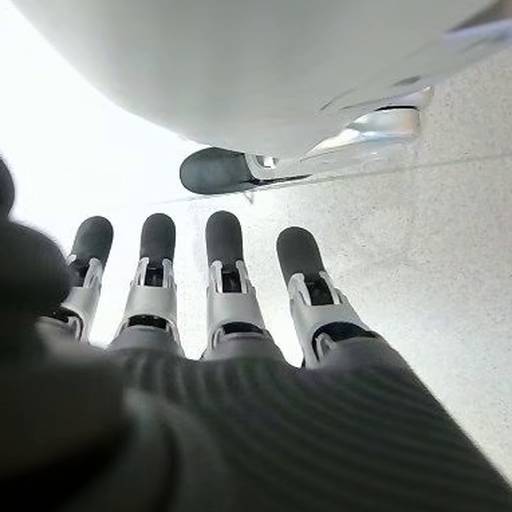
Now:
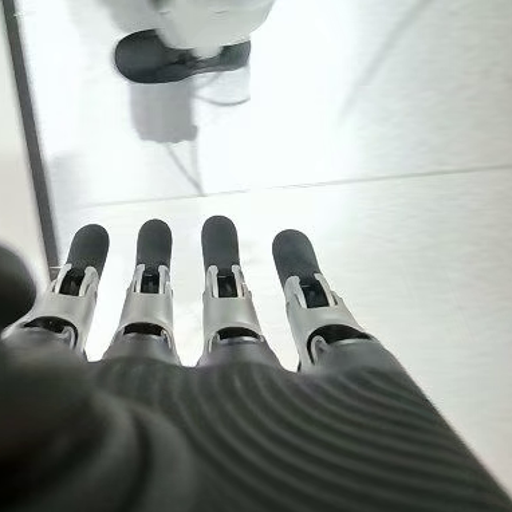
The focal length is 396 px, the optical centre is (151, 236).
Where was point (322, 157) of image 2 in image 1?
[117, 191]
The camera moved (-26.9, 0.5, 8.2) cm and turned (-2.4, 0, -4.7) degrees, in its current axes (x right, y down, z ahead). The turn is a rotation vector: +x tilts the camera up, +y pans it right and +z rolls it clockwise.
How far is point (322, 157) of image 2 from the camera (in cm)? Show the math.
Match in image 1: (117, 191)
Lens distortion: small
Corrected for the turn = (117, 191) rotated by (2.4, 0, 4.7) degrees = (121, 171)
Disparity in x = 121 - 322 = -201 px
Pixels from centre = 121 - 151 = -30 px
Depth = (focal length · move right - pixels from centre · move ahead) / disparity = (396 · (-26.9) - (-30) · 8.2) / (-201) = (-10652.4 - (-246)) / (-201) = -10406.4 / (-201) = 51.8 cm
